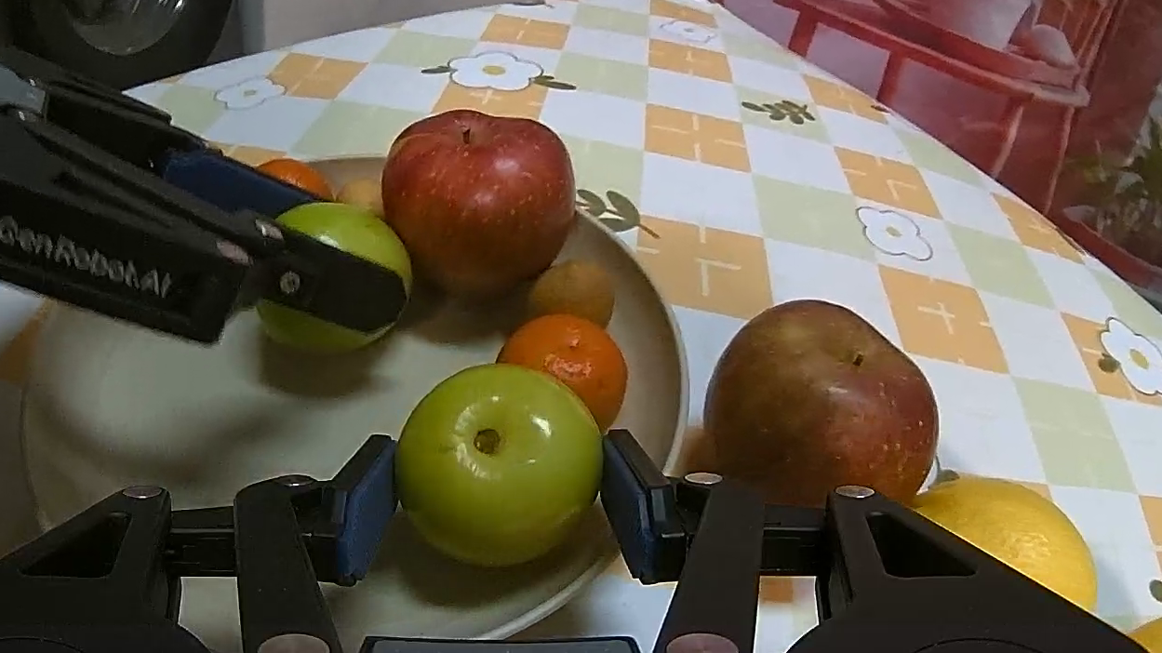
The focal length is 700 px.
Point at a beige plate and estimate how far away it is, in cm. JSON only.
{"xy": [125, 406], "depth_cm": 19.0}
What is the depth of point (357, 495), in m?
0.107
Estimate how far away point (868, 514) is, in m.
0.079
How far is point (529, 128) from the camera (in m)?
0.214
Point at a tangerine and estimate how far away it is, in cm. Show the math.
Location: (575, 351)
Endpoints: (522, 325), (625, 394)
Span in pixels = sqrt((625 - 522)^2 + (394 - 325)^2) = 124 px
Real span: about 3.4 cm
Distance from the camera = focal length * real span / span in pixels = 700 * 3.4 / 124 = 19.2 cm
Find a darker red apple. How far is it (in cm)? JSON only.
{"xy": [818, 406], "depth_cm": 14.4}
